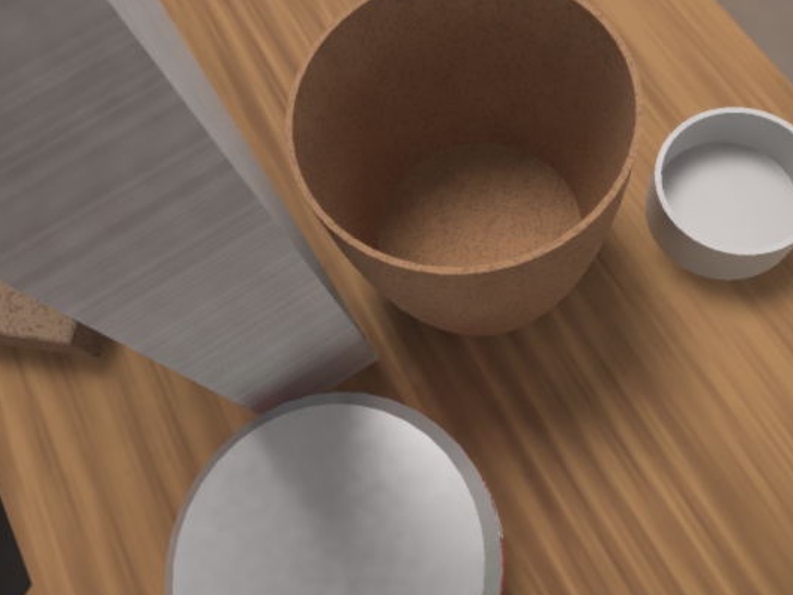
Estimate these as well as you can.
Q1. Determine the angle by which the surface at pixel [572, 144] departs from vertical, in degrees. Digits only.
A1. 9

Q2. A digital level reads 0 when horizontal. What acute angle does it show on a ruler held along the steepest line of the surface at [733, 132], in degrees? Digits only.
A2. 89

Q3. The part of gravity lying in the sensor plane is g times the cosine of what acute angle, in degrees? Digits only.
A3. 68

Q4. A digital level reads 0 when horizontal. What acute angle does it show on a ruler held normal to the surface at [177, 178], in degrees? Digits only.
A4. 0

